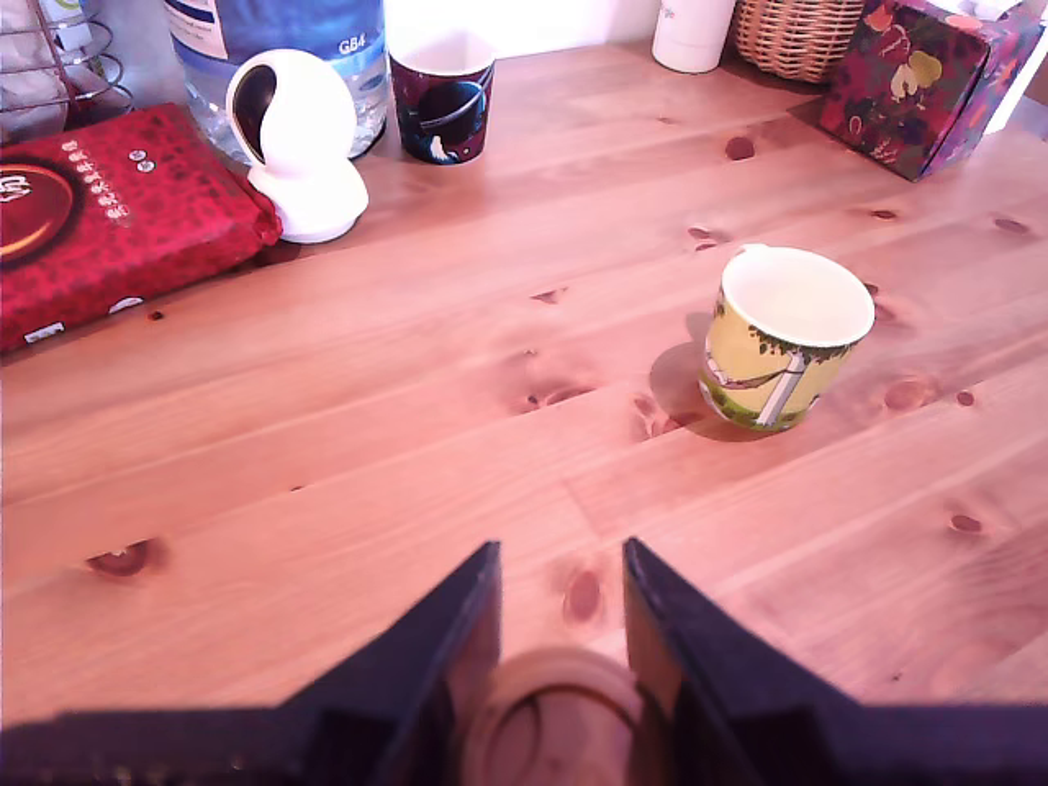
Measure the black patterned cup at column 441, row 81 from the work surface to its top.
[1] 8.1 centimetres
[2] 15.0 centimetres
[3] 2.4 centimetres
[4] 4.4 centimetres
[1]
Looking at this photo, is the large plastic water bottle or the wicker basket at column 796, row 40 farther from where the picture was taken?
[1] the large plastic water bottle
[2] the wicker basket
[2]
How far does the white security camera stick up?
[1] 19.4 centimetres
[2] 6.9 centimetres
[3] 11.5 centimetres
[3]
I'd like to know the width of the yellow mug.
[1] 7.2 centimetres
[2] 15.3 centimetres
[1]
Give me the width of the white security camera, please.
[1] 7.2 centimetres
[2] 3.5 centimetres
[1]
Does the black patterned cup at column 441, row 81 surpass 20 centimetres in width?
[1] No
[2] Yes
[1]
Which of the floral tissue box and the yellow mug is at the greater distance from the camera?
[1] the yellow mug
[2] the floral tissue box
[2]
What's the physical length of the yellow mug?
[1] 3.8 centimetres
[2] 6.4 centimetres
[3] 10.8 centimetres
[3]
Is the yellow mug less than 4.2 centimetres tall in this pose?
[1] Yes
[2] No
[2]
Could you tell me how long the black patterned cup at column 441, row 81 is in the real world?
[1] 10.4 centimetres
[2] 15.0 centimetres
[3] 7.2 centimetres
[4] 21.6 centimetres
[1]
